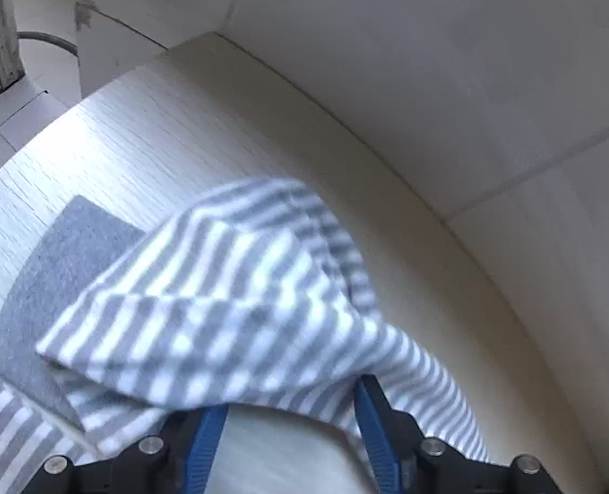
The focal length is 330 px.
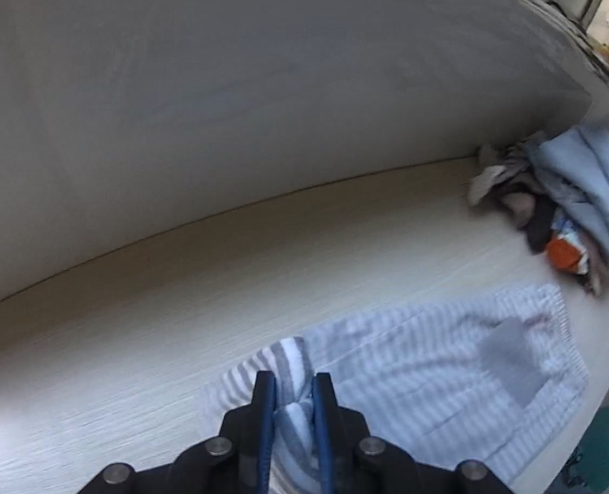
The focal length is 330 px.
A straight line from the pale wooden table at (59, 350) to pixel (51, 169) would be 14.5 centimetres long.
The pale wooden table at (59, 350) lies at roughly 20.9 centimetres from the camera.
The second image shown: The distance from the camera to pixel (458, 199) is 39.8 centimetres.
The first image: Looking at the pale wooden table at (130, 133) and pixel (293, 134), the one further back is pixel (293, 134).
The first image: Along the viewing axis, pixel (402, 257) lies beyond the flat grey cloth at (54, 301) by 8.8 centimetres.
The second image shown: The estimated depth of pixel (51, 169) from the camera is 17.1 centimetres.
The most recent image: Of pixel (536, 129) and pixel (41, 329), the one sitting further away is pixel (536, 129).
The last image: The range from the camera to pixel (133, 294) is 25.2 centimetres.
